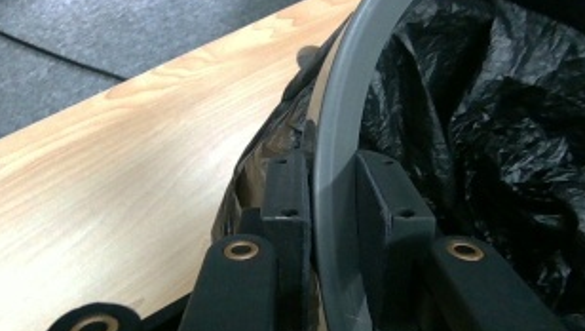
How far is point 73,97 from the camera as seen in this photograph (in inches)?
40.53

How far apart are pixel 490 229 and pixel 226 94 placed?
0.329m

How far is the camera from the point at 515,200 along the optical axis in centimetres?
18.7

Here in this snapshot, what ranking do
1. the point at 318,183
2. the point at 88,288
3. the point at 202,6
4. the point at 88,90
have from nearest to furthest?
the point at 318,183 < the point at 88,288 < the point at 88,90 < the point at 202,6

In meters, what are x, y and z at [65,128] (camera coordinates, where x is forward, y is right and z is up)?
(0.398, -0.220, 0.036)

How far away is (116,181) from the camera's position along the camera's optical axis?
390 mm

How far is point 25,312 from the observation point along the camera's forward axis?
1.069 ft

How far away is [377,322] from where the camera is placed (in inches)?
3.24

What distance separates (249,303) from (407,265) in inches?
1.28

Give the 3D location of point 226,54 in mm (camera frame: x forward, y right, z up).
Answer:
(485, -77, 130)

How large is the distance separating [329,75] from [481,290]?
2.59 inches

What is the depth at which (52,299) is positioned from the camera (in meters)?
0.335

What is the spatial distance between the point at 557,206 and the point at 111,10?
49.57 inches

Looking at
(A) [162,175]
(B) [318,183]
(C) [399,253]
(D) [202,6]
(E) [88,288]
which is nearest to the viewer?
(C) [399,253]

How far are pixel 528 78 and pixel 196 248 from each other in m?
0.298

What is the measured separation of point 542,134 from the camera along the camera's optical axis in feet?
0.726

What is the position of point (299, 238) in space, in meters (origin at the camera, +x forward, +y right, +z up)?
(0.078, 0.001, -0.014)

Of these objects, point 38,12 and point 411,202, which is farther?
point 38,12

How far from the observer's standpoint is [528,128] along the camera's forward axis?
0.227 meters

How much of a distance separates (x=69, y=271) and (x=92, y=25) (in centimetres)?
98.1

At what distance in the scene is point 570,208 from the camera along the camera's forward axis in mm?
168

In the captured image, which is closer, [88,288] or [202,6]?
[88,288]

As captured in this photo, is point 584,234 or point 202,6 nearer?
point 584,234
